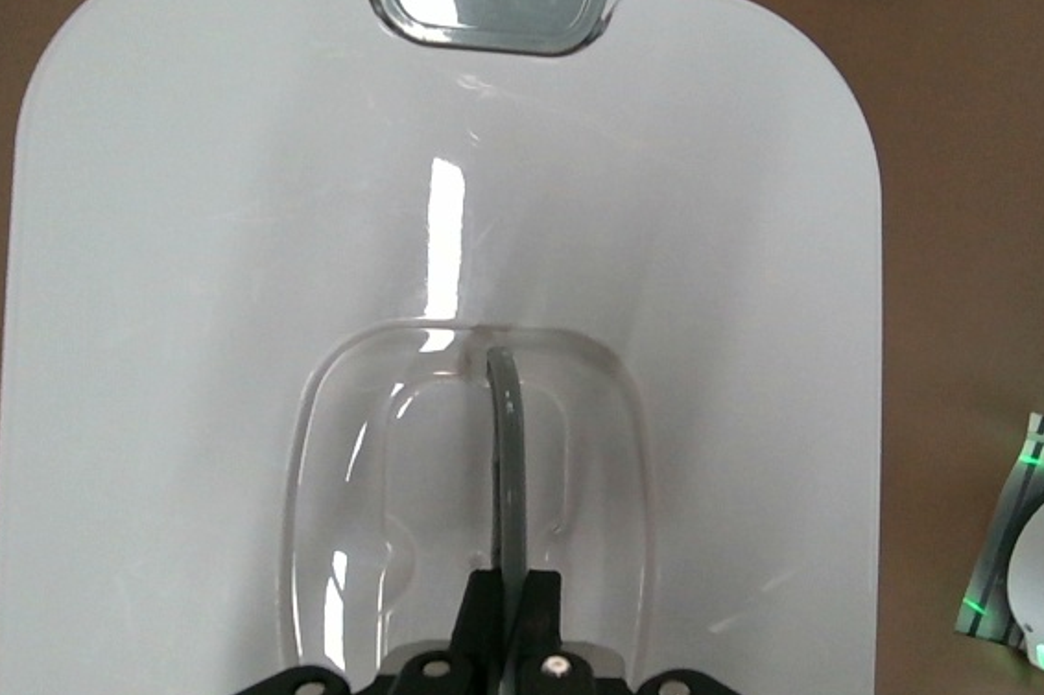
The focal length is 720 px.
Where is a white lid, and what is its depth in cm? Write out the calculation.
Pixel: (240, 264)
Edges: (3, 358), (880, 378)
Span in the image = √((880 − 3)² + (378 − 358)²) = 877 px
Physical span ≈ 21.8 cm
Depth = focal length × physical span / span in the image = 720 × 21.8 / 877 = 17.9 cm
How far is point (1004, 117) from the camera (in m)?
0.543
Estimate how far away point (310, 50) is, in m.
0.179
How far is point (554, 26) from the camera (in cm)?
18.6
